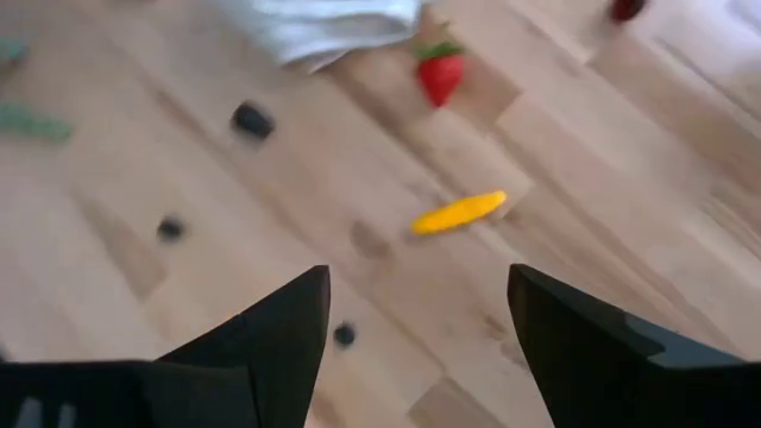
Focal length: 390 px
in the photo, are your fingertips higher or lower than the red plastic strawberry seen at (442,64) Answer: lower
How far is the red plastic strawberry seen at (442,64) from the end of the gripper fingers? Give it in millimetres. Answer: 183
